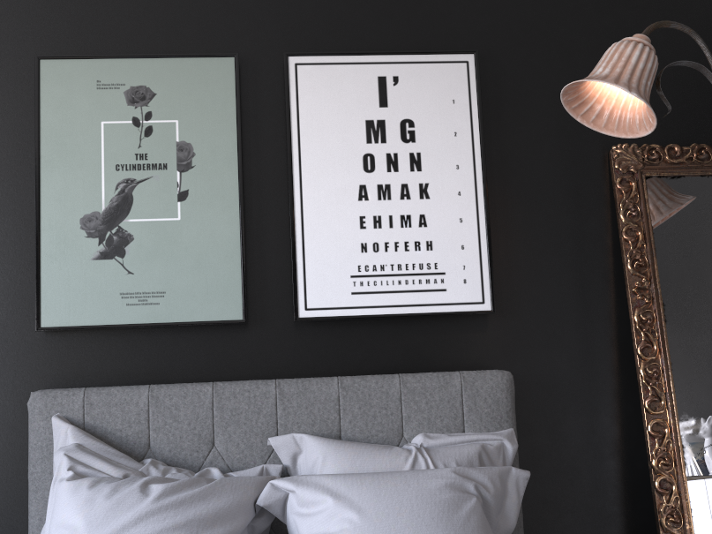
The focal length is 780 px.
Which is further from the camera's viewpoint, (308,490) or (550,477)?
(550,477)

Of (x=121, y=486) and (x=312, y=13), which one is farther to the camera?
(x=312, y=13)

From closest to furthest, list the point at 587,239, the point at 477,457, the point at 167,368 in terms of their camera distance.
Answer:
the point at 477,457
the point at 167,368
the point at 587,239

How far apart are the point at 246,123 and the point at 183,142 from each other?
0.87 feet

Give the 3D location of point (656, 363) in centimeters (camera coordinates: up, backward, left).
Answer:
(-37, -305, -116)

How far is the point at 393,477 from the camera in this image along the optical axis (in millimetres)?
2408

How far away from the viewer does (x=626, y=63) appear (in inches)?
99.4

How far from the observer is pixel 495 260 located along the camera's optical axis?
3.17 m

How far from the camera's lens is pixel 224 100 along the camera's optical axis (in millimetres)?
3100

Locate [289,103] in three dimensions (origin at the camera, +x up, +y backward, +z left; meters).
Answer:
(0.65, -3.12, 0.26)

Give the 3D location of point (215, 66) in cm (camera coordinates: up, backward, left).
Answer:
(79, -312, 56)

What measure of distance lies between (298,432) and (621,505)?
1.32 m

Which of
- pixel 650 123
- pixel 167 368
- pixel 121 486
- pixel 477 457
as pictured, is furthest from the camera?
pixel 167 368

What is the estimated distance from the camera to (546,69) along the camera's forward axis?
332 cm

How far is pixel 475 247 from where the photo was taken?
312 centimetres

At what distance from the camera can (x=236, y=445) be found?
2.78 metres

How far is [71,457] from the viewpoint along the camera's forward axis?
8.27 ft

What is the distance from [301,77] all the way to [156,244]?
0.88 m

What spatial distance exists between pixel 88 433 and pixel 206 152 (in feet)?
3.78

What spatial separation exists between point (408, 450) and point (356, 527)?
51 cm

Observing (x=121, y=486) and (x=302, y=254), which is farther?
(x=302, y=254)

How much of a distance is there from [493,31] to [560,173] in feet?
2.15

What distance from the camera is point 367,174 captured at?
312 cm
